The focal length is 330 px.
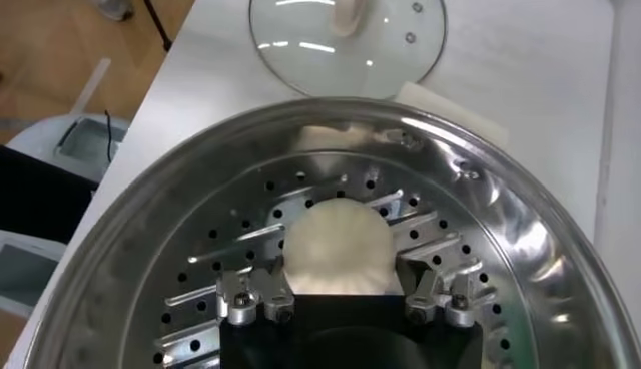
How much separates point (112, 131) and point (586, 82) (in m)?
1.137

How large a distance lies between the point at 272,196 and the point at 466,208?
14.3 centimetres

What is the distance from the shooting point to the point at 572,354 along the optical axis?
0.619ft

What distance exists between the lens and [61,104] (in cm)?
123.3

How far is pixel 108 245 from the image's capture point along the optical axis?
174 mm

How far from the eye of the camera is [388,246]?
23.3cm

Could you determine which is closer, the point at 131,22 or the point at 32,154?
the point at 32,154

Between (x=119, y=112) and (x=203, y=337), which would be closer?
(x=203, y=337)

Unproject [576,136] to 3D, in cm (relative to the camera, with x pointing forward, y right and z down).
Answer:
(43.9, 33.6, -6.9)

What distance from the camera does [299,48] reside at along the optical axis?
0.455m

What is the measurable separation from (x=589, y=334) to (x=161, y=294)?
0.258 meters

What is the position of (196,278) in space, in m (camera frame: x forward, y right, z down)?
(0.232, -0.089, 0.063)

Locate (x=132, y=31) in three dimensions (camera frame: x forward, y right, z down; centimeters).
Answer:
(132.9, -77.3, -63.2)

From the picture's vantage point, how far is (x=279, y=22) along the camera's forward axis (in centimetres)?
46.5

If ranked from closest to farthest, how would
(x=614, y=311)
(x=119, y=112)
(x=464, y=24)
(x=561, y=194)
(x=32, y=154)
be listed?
1. (x=614, y=311)
2. (x=561, y=194)
3. (x=464, y=24)
4. (x=32, y=154)
5. (x=119, y=112)

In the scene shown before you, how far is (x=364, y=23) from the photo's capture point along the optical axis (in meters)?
0.464

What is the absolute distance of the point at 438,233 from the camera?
0.805 ft

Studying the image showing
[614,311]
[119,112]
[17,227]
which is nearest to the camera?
[614,311]

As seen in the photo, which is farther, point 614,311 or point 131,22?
point 131,22

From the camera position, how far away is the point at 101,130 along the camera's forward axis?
1.003 meters

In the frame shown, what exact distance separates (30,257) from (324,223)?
39.18 inches

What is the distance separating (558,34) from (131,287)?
61.3 cm

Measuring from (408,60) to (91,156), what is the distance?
998 millimetres
